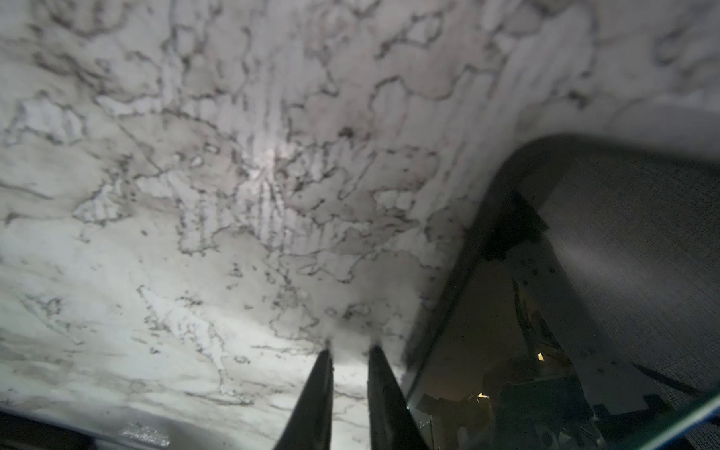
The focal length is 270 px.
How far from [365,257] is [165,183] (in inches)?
2.22

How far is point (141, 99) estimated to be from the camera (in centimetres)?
5.7

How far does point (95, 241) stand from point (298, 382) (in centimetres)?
8.6

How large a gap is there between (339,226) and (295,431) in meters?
0.045

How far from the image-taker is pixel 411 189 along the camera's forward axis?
64 millimetres

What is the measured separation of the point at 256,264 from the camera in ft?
0.262

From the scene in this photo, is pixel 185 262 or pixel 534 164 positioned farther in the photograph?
pixel 185 262

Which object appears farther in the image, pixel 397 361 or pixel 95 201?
pixel 397 361

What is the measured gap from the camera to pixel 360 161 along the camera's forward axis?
0.200ft

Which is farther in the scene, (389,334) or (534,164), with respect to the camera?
(389,334)

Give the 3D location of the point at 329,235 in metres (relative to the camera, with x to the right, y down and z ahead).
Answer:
(-0.009, 0.003, 0.072)

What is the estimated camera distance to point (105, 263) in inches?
3.36

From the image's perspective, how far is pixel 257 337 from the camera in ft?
0.321

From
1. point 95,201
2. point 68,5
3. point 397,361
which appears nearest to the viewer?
point 68,5

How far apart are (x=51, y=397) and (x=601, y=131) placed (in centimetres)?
25.6

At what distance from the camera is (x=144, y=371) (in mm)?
118

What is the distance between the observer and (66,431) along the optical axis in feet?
0.531

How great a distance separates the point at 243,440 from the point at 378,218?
149 mm

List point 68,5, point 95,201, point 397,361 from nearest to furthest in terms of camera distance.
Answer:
point 68,5, point 95,201, point 397,361

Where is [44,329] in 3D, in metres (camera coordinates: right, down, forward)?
(-0.134, 0.041, 0.109)

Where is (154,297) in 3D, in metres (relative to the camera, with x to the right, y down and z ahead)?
(-0.072, 0.024, 0.092)

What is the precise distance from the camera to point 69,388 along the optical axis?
13.5cm
